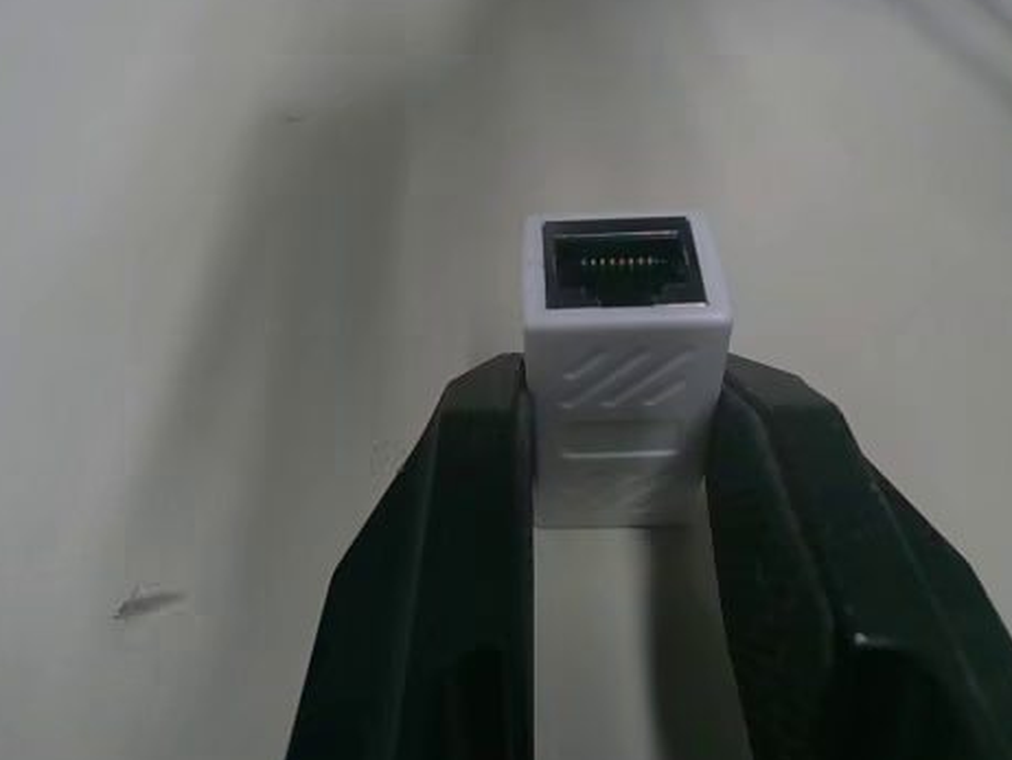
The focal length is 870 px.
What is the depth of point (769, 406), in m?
0.079
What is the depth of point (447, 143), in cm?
16.7
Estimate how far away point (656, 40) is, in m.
0.192
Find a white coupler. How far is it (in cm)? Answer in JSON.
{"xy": [627, 369], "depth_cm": 8.5}
